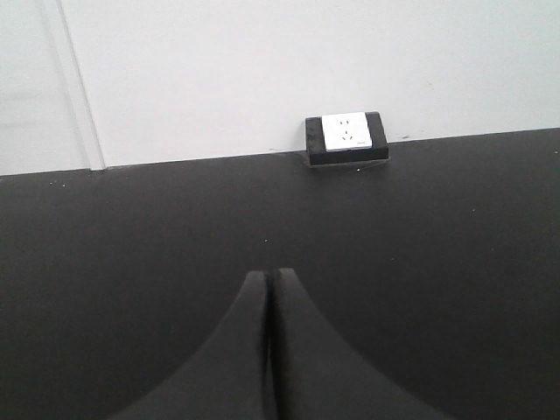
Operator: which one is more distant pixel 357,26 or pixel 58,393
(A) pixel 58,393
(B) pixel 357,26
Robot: (B)
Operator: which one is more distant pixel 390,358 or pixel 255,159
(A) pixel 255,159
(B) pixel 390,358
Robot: (A)
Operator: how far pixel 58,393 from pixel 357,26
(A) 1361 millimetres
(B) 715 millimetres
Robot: (B)
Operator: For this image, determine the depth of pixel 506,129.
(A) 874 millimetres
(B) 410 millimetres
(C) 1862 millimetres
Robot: (A)
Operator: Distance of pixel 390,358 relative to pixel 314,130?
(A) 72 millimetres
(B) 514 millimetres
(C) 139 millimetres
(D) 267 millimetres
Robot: (B)
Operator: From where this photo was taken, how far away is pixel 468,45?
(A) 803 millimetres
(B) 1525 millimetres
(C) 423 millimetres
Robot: (A)
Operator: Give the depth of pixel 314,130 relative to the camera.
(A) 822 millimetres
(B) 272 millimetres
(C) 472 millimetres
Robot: (A)
